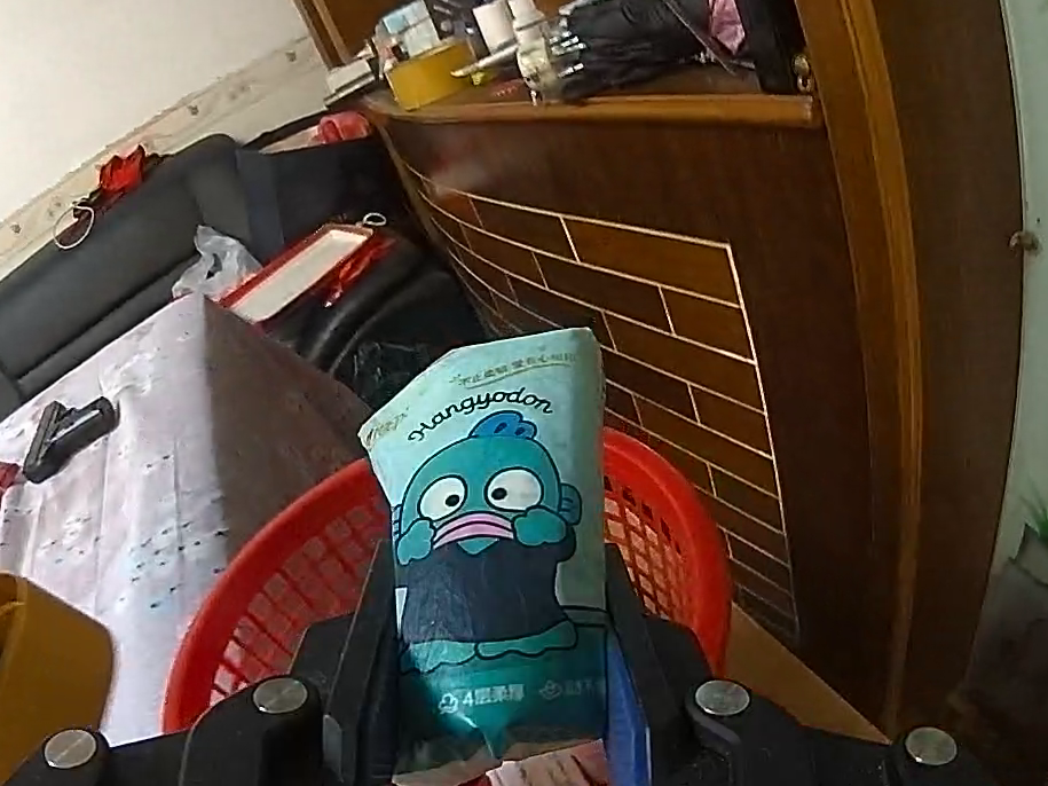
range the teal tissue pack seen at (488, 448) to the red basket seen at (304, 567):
22.3 cm.
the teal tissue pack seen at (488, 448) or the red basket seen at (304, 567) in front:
The teal tissue pack.
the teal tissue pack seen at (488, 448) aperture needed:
3.1 cm.
